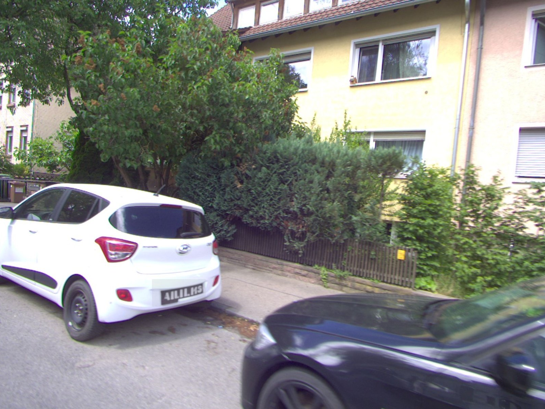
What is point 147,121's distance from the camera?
238 inches

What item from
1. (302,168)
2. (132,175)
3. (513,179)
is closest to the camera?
(302,168)

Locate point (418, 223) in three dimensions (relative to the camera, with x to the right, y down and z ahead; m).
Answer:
(2.39, 0.31, 5.38)

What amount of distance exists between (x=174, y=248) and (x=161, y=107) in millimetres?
3734

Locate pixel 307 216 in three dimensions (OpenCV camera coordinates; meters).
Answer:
(0.65, 0.23, 6.25)

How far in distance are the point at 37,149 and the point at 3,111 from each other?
7.81 metres

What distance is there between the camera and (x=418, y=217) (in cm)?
580

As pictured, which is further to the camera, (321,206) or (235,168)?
(235,168)

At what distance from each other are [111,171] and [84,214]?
29.5 ft

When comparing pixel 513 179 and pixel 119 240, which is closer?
pixel 119 240

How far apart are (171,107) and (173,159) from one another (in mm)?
2018

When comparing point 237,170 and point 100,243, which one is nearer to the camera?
point 100,243

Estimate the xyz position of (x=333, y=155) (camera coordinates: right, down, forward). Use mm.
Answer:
(1096, -837, 5952)

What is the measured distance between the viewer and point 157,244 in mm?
3534

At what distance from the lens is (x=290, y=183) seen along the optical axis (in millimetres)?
6258

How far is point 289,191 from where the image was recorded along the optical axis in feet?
20.4

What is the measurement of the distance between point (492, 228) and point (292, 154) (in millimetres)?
3469

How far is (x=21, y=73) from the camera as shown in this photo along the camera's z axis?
686 cm

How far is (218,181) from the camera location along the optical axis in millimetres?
6996

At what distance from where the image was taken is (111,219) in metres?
3.48

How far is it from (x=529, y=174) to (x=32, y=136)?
915 inches

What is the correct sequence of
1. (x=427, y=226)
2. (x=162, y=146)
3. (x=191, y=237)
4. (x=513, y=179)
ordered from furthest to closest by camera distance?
(x=513, y=179), (x=162, y=146), (x=427, y=226), (x=191, y=237)

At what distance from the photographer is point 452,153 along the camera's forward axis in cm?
893
